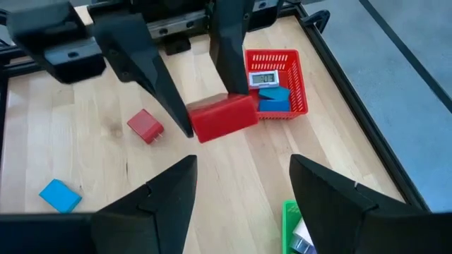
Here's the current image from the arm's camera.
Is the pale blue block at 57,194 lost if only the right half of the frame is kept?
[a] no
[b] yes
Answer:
b
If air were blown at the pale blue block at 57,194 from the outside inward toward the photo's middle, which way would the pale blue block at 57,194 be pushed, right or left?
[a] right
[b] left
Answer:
a
